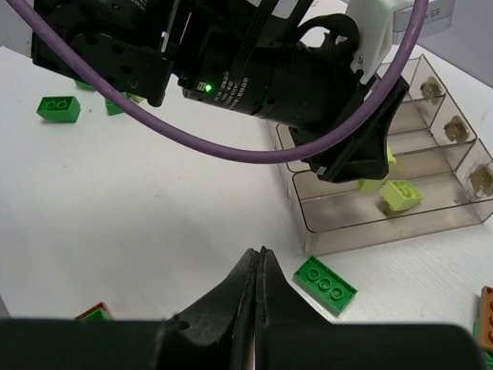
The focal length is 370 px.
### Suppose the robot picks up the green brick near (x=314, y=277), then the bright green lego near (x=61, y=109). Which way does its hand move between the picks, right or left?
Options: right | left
left

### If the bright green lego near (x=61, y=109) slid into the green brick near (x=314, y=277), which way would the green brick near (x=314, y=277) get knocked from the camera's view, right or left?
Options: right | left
right

